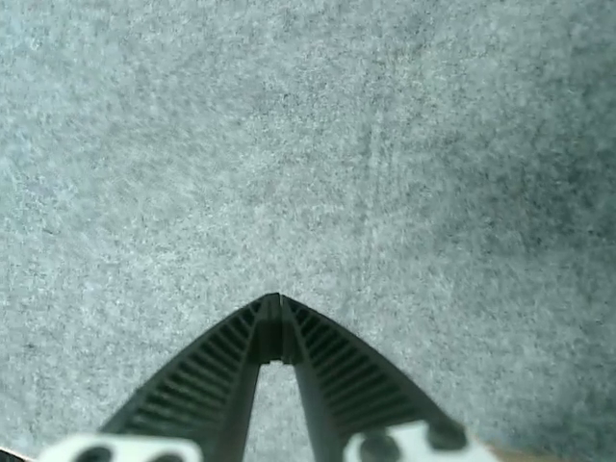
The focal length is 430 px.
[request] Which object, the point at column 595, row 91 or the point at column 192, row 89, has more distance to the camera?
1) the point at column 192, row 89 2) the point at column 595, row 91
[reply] 1)
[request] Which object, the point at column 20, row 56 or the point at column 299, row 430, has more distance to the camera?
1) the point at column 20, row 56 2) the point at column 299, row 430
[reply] 1)
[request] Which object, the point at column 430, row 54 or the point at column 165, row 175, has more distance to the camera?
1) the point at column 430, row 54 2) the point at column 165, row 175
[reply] 2)
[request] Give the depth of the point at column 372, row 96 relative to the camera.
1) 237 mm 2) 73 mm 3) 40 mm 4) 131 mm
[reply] 1)
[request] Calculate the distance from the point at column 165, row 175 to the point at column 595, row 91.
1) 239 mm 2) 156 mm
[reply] 1)
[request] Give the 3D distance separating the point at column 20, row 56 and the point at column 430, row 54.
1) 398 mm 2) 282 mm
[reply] 2)
